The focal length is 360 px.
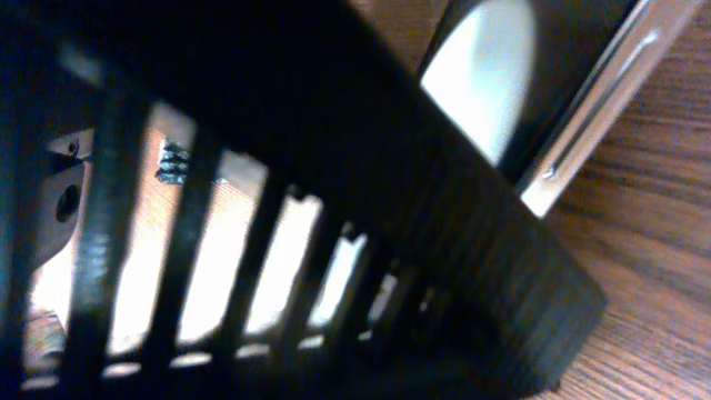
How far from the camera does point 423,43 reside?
0.381 feet

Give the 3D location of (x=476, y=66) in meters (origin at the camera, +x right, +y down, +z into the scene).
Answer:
(0.036, -0.039, 0.105)

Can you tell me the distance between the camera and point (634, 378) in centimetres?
8.7

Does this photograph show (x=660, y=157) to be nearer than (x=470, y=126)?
Yes

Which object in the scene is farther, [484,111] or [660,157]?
[484,111]

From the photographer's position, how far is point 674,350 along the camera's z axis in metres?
0.082

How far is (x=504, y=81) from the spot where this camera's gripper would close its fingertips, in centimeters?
8.1

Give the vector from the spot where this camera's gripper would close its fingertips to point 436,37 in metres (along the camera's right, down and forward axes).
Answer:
(0.027, -0.086, 0.019)

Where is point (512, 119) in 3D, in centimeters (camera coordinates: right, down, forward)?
(4.5, -2.2, 10.1)

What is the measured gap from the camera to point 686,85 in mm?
79

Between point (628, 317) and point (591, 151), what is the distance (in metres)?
0.042

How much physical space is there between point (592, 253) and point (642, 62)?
0.046 metres

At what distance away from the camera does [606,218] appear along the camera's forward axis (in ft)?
0.294

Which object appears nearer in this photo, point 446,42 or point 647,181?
point 647,181

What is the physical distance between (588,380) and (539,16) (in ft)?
0.317

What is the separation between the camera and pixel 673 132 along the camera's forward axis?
81mm

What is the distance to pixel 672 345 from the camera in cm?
8.3

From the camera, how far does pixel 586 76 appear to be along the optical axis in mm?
89

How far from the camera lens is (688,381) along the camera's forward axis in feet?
0.267

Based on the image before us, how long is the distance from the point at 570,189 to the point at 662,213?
1.9cm

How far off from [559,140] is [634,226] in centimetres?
2.7

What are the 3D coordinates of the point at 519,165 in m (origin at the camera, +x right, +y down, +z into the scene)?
(0.047, -0.009, 0.100)
